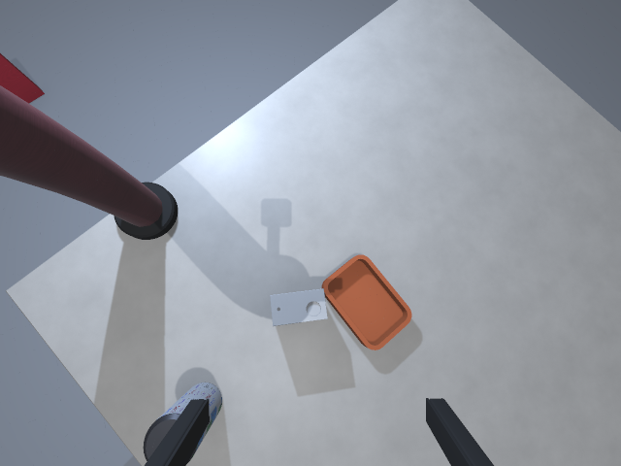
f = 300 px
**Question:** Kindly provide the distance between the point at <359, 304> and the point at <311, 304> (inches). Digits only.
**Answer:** 3.9

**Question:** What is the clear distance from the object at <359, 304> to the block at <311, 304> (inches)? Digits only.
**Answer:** 0.2

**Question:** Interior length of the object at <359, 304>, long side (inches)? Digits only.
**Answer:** 4.5

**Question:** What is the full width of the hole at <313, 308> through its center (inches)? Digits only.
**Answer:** 0.8

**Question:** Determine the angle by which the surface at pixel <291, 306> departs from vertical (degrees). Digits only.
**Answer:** 90

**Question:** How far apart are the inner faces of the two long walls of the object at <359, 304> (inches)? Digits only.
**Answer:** 3.0

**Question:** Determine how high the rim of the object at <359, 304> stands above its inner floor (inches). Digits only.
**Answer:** 0.8

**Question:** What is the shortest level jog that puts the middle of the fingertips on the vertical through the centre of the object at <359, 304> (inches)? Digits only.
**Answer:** 4.8

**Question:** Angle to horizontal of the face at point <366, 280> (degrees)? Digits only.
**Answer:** 0

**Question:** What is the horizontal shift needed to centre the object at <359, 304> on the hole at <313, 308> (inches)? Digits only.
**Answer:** 3.4

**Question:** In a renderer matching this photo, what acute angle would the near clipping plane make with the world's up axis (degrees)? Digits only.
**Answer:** 76

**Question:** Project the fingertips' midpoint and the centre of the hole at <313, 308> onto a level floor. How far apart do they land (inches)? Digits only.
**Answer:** 1.8

